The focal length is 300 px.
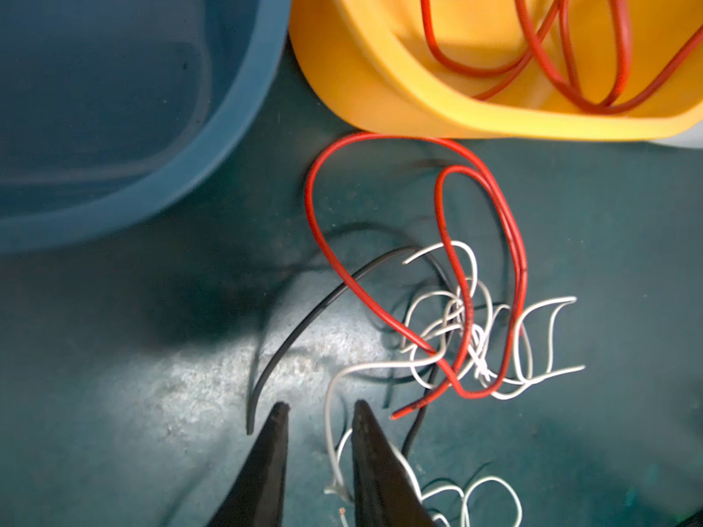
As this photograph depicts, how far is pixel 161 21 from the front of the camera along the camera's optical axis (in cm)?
9.2

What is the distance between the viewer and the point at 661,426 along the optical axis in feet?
0.918

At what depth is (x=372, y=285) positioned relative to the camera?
0.148m

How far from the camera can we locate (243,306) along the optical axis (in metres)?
0.124

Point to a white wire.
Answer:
(327, 420)

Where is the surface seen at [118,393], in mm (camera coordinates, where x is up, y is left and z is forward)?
(-48, 93, 110)

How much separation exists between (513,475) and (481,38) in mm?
247

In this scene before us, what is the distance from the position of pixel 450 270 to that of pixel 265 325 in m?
0.100

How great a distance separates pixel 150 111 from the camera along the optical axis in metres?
0.095

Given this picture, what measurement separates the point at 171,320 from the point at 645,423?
35.6cm

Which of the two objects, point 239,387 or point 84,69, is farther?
point 239,387

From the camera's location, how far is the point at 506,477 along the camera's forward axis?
0.214 m

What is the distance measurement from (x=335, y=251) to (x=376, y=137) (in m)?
0.052

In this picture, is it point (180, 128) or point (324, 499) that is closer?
point (180, 128)

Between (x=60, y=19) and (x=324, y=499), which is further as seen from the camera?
(x=324, y=499)

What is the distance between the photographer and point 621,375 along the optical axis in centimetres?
24.6

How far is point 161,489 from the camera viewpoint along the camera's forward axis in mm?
123

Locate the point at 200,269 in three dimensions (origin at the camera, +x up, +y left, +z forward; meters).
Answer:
(-0.002, 0.062, 0.115)
